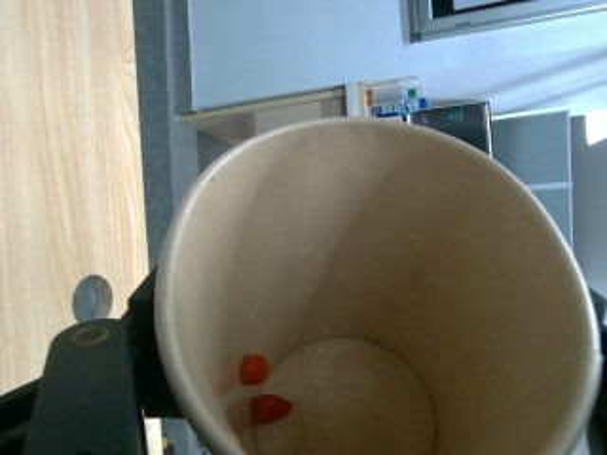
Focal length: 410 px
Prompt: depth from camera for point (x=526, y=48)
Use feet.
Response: Estimated at 4.2 ft.

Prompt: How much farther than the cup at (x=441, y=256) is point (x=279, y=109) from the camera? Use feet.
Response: Something like 4.7 ft.

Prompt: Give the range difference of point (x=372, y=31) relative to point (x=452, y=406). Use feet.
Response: My estimate is 4.2 ft.

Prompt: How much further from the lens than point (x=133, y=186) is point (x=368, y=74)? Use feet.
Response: About 3.2 ft further away.

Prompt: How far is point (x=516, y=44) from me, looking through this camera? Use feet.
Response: That's 4.2 ft.

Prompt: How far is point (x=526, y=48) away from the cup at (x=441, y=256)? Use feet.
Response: roughly 4.8 ft

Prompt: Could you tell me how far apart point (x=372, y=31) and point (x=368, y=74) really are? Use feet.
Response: Estimated: 0.5 ft.

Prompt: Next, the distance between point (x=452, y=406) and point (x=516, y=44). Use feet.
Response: That's roughly 4.8 ft.

